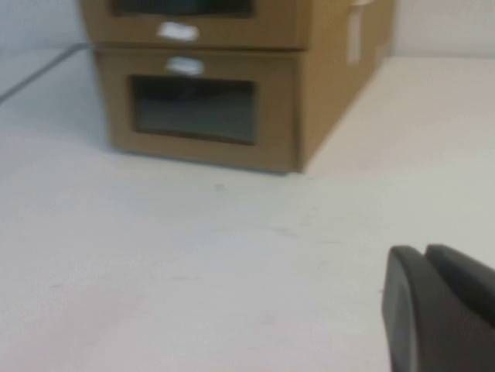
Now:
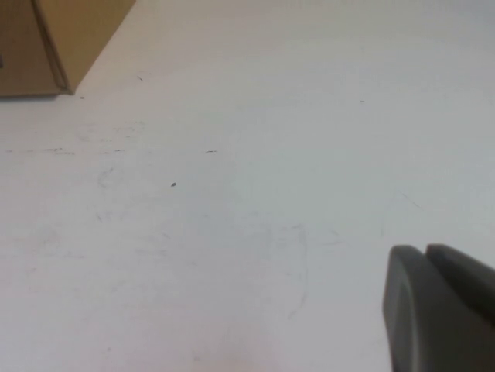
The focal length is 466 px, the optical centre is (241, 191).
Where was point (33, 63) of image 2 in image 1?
[277, 146]
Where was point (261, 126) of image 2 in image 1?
[486, 245]
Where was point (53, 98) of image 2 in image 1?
[285, 175]
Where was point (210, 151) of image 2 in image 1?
hidden
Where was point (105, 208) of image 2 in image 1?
[325, 301]
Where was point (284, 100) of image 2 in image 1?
out of view
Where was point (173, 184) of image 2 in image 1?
hidden
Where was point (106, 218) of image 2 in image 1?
[326, 312]
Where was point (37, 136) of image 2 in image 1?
[270, 211]
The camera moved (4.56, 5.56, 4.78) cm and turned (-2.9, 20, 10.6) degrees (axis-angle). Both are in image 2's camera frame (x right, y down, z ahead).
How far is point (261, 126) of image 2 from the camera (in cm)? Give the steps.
In image 1: (486, 245)
Lens distortion: small
Corrected for the turn = (486, 245) rotated by (2.9, -20, -10.6) degrees = (308, 190)
Parallax in y = 190 − 126 = 64 px
Pixels from centre = 190 − 191 = -1 px
Depth = (focal length × move down − pixels from centre × move ahead) / parallax = (466 × 5.56 − (-1) × 4.78) / 64 = (2590.96 − (-4.78)) / 64 = 2595.74 / 64 = 40.6 cm
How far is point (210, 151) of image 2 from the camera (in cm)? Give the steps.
In image 1: hidden, so can't triangulate
Depth by eye ≈ 38.4 cm
